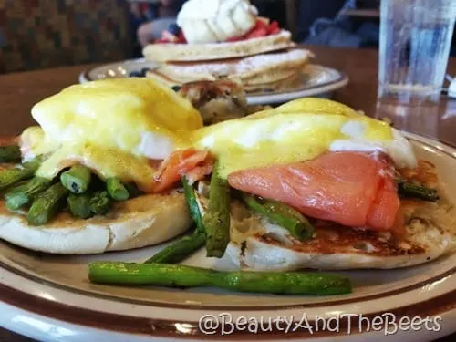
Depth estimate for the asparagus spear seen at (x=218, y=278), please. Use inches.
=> 15.0 inches
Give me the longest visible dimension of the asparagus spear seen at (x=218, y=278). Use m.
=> 0.112 metres
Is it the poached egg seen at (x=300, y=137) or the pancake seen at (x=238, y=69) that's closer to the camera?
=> the poached egg
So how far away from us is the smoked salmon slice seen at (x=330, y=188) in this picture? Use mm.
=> 405 millimetres
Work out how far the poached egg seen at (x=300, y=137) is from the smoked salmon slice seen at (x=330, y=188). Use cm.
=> 4.0 centimetres
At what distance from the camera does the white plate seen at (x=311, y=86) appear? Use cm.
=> 67.7 centimetres
